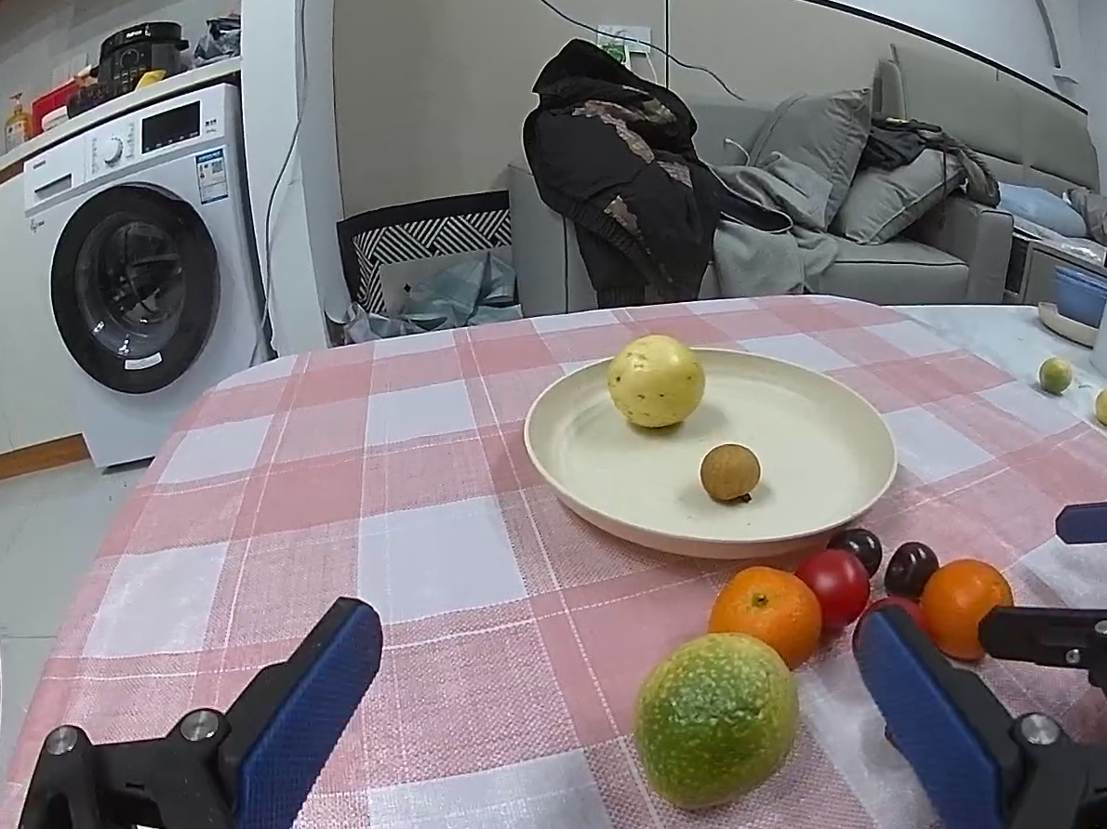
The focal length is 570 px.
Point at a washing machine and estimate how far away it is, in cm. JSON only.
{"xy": [166, 310], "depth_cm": 104.0}
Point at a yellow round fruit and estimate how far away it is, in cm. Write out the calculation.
Pixel: (657, 377)
Opposite edges: (623, 349), (689, 414)
Apparent size = √((689 - 623)² + (414 - 349)²) = 93 px
Real size ≈ 5.3 cm
Distance = focal length × real size / apparent size = 570 × 5.3 / 93 = 32.5 cm
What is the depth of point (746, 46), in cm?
160.5
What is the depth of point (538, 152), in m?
1.006
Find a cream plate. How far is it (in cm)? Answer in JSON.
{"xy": [827, 453], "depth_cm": 31.4}
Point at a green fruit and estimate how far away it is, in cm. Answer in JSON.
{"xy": [718, 709], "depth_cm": 13.8}
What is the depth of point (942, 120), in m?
1.836
